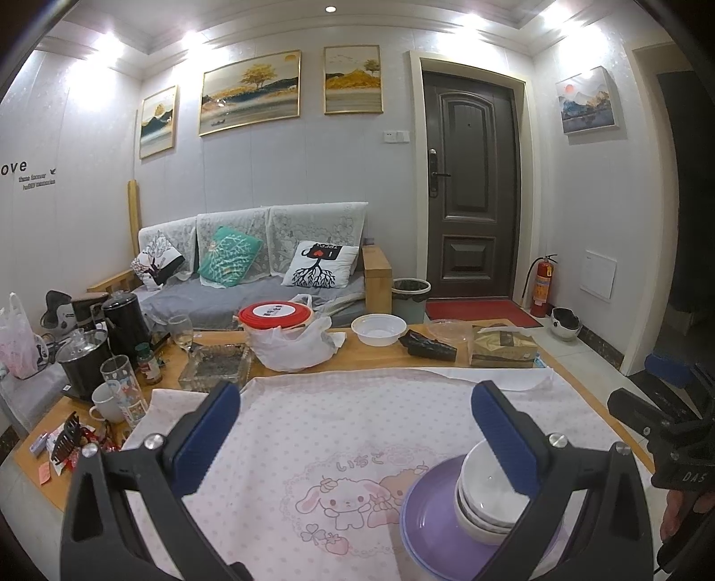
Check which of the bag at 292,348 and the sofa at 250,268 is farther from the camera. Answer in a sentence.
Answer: It's the sofa.
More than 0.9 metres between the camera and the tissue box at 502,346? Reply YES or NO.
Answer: NO
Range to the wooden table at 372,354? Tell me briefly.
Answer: Roughly 0.64 metres from the viewpoint.
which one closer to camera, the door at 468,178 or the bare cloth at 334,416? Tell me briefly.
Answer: The bare cloth.
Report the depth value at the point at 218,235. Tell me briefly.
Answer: 1.64 metres, roughly.
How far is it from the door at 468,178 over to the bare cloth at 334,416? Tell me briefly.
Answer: Roughly 2.10 metres in a straight line.
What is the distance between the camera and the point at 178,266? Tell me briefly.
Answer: 1.67 metres or so.
